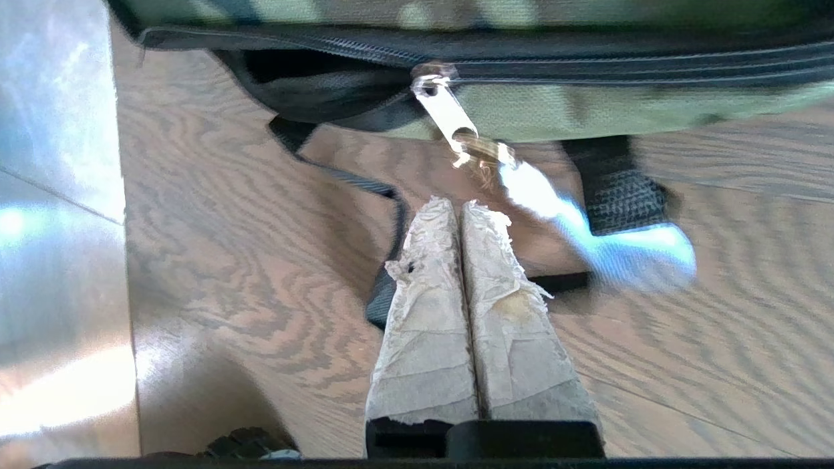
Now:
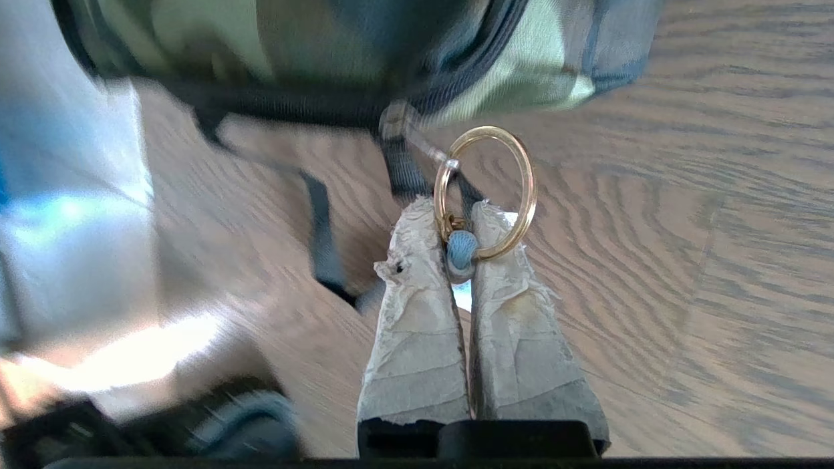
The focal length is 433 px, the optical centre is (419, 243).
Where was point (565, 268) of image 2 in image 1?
[714, 309]
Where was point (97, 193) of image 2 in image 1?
[50, 206]
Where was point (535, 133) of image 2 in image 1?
[683, 146]
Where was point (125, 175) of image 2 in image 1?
[91, 187]
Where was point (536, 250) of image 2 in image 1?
[671, 285]
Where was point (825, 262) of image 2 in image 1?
out of view
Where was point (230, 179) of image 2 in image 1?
[238, 193]
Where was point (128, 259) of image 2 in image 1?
[87, 284]
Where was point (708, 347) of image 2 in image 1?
out of view
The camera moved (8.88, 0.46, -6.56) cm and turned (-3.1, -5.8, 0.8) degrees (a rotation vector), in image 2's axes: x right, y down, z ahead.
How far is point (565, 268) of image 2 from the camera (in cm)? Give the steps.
Same point in image 1: (714, 309)
Lens distortion: small
With the camera's turn undone = (714, 309) rotated by (3.1, 5.8, -0.8) degrees = (782, 285)
Parallax in x = 782 - 565 = 217 px
Pixels from centre = 782 - 419 = 363 px
Depth = (focal length * move right - pixels from centre * move ahead) / parallax = (433 * 8.88 - 363 * (-6.56)) / 217 = (3845.04 - (-2381.28)) / 217 = 6226.32 / 217 = 28.7 cm
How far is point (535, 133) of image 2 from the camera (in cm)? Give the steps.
Same point in image 1: (683, 146)
Lens distortion: small
With the camera's turn undone = (683, 146) rotated by (3.1, 5.8, -0.8) degrees = (750, 109)
Parallax in x = 750 - 535 = 215 px
Pixels from centre = 750 - 419 = 331 px
Depth = (focal length * move right - pixels from centre * move ahead) / parallax = (433 * 8.88 - 331 * (-6.56)) / 215 = (3845.04 - (-2171.36)) / 215 = 6016.4 / 215 = 28.0 cm
